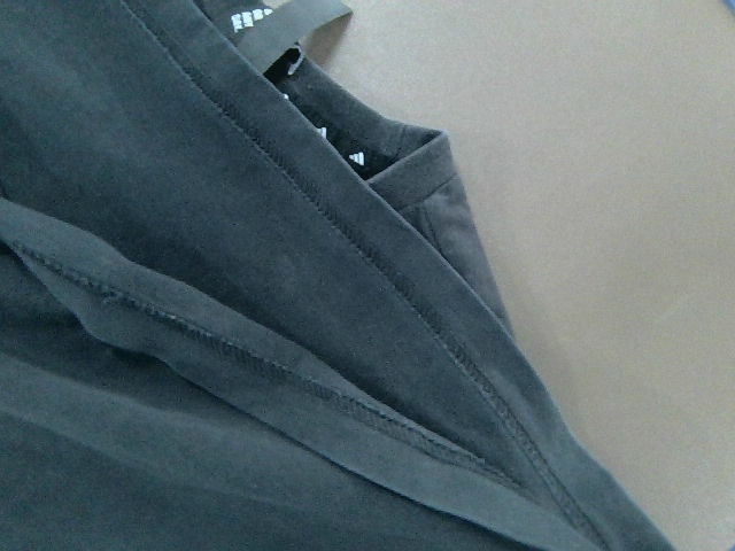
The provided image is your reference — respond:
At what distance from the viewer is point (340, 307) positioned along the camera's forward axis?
0.621 ft

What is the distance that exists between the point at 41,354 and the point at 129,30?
0.423 feet

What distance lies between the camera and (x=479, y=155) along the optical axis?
0.203 meters

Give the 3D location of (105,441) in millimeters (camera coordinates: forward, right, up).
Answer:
(182, -90, -58)

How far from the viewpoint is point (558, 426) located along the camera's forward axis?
179 mm

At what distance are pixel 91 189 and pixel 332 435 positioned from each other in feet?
0.429

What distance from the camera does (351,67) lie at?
21.2cm

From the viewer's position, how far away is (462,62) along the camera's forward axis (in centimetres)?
20.8

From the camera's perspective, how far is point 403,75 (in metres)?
0.209

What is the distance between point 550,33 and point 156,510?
226 millimetres

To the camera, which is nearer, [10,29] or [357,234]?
[357,234]

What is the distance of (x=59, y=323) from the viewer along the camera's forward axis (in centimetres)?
20.0

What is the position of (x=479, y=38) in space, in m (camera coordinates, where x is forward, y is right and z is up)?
(0.208, 0.043, 0.092)

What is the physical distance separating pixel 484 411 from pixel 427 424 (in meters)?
0.020

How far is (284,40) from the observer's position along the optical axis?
20.1cm

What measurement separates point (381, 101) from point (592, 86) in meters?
0.080

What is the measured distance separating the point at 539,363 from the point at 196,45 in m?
0.176

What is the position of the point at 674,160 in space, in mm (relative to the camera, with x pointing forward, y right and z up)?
(196, 113, 42)

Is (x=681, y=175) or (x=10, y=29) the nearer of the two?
(x=681, y=175)

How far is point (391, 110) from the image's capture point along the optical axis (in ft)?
0.684
